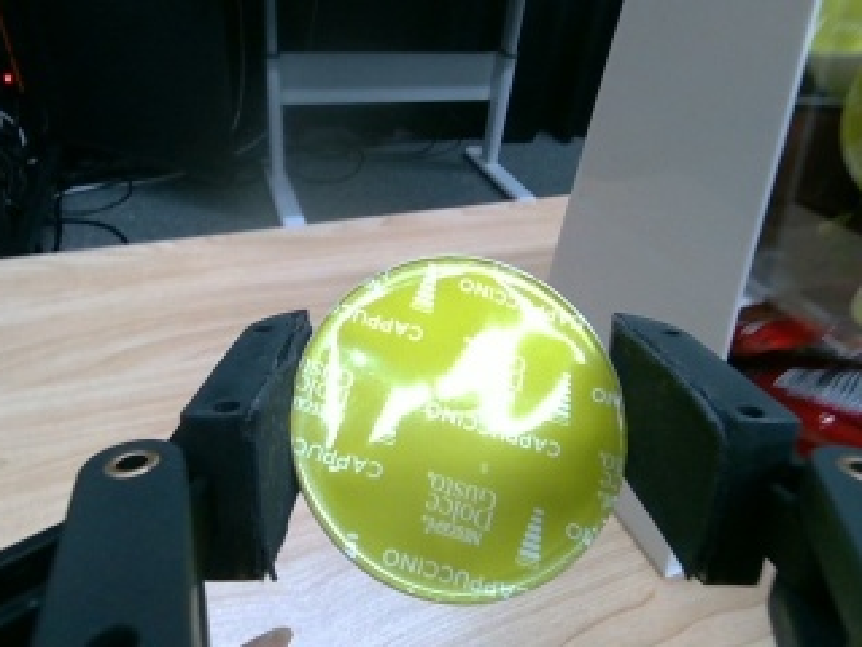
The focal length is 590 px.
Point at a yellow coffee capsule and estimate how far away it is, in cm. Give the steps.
Pixel: (459, 438)
Endpoints: (457, 257), (457, 599)
Apparent size = 599 - 257 = 342 px
True size ≈ 5.0 cm
Distance = focal length * true size / apparent size = 590 * 5.0 / 342 = 8.6 cm
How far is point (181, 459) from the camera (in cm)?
6.6
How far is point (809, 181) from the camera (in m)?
0.172
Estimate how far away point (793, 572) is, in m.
0.066
